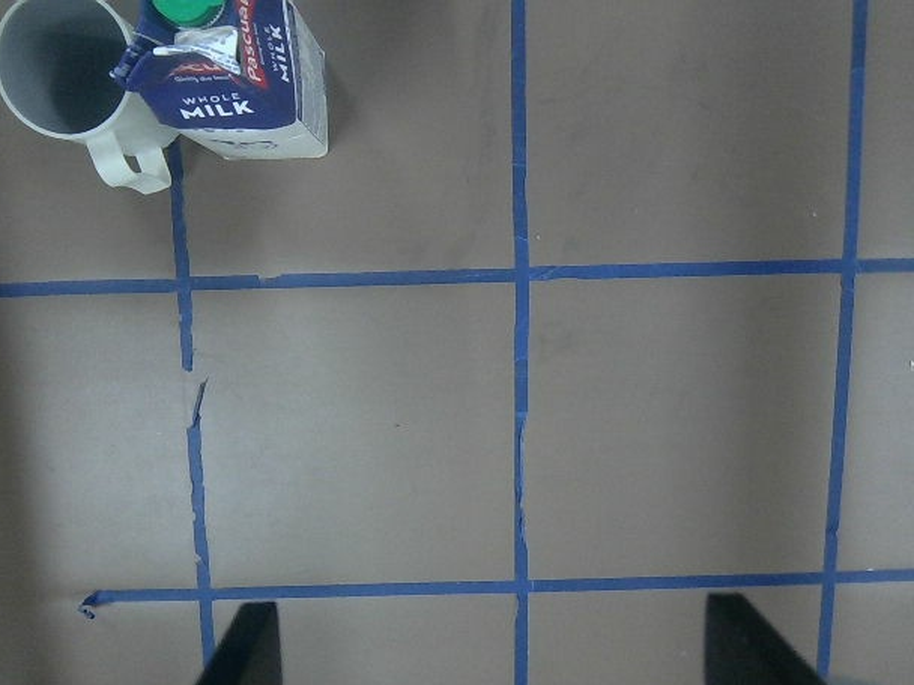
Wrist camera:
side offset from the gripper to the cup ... Left: 24.7 cm.
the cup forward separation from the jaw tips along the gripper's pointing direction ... 29.6 cm.
